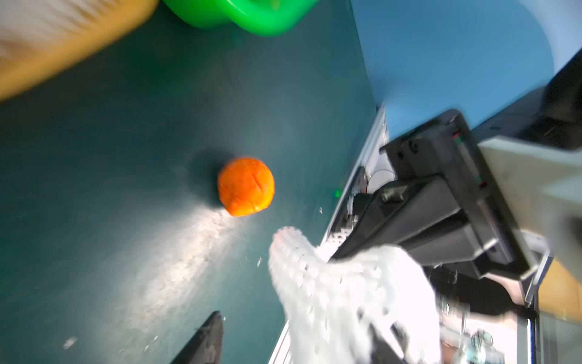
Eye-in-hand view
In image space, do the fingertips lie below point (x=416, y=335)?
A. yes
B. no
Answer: B. no
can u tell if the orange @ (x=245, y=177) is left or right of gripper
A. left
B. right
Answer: A. left
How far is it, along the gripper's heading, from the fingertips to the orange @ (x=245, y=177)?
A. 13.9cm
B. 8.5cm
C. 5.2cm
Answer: A. 13.9cm
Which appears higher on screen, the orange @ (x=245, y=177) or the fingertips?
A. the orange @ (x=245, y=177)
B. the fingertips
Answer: A. the orange @ (x=245, y=177)
